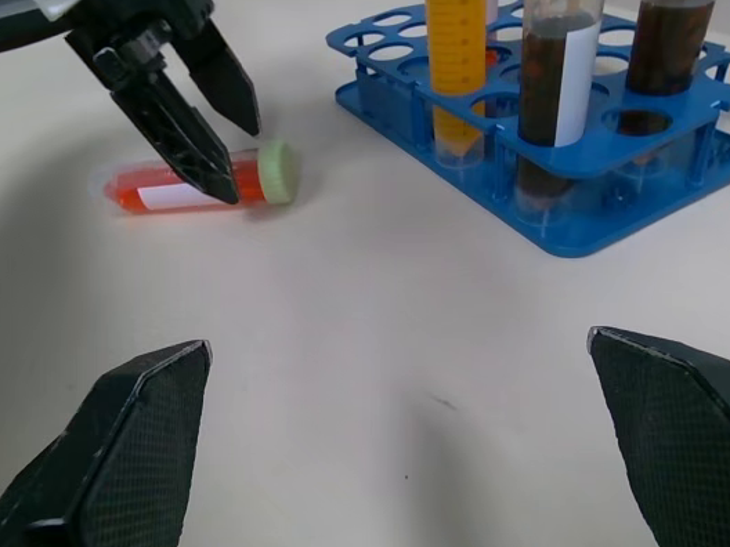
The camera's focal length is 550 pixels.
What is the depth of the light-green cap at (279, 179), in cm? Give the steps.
True size: about 3.2 cm
Endpoints: (274, 141), (283, 203)
Size in the image = sqrt((283 - 274)^2 + (203 - 141)^2) = 63 px
Depth = focal length * true size / size in the image = 550 * 3.2 / 63 = 27.9 cm
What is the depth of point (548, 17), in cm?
20.0
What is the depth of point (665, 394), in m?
0.08
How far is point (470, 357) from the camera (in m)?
0.20
